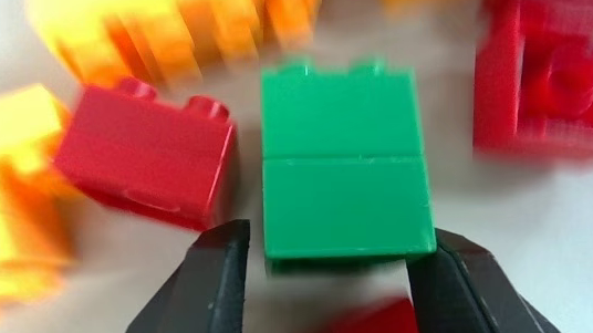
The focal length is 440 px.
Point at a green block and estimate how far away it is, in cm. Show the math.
Position in the image: (345, 178)
Edges: (263, 165), (423, 159)
Apparent size = √((423 − 263)² + (165 − 159)²) = 160 px
Actual size ≈ 3.2 cm
Depth = focal length × actual size / apparent size = 440 × 3.2 / 160 = 8.8 cm
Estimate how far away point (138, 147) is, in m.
0.09
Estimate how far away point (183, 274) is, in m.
0.08
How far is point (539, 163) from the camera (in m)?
0.12
